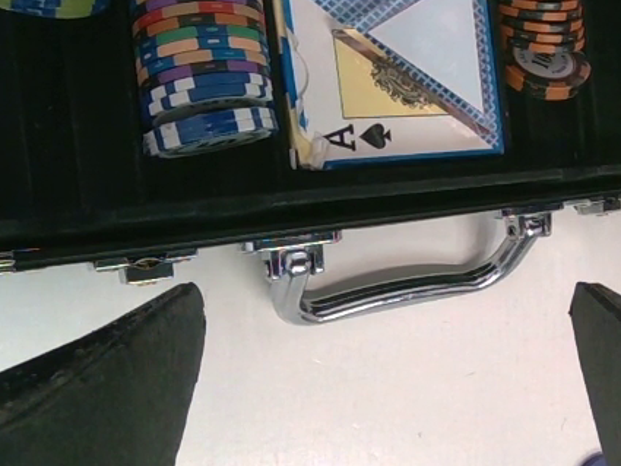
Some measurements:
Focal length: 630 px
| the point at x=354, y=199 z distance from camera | 213 millimetres |
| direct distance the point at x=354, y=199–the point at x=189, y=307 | 85 millimetres |
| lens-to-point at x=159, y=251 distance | 187 millimetres |
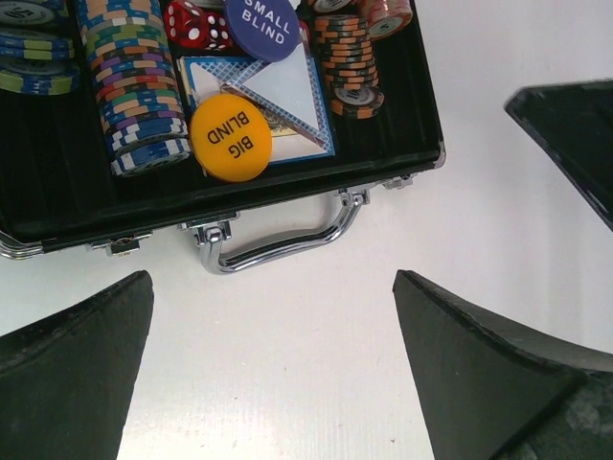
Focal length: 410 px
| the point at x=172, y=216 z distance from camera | 199 millimetres |
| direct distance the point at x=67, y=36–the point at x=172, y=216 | 95 millimetres |
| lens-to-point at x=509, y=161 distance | 445 millimetres |
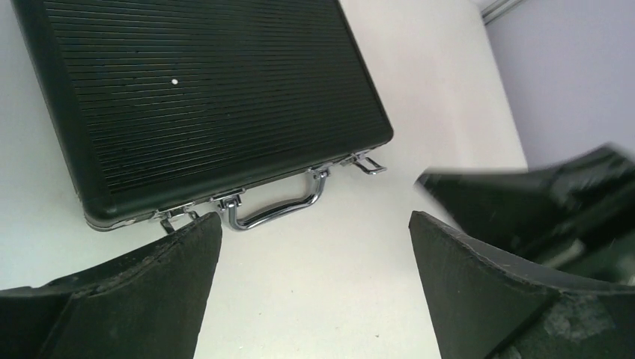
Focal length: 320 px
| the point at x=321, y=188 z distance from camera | 347 millimetres |
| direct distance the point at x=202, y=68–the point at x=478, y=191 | 227 millimetres |
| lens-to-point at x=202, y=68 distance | 257 millimetres |
